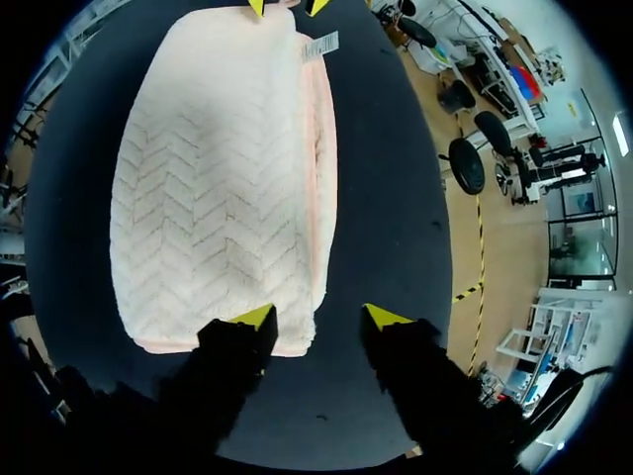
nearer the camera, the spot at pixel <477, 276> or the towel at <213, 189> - The towel at <213, 189>.
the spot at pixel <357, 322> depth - 18.9 centimetres.
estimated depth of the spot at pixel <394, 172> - 21.0 centimetres.
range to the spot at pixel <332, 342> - 18.1 centimetres.
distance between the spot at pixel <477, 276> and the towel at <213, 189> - 164.8 centimetres.
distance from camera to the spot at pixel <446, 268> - 22.8 centimetres.
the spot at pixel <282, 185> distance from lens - 16.8 centimetres.
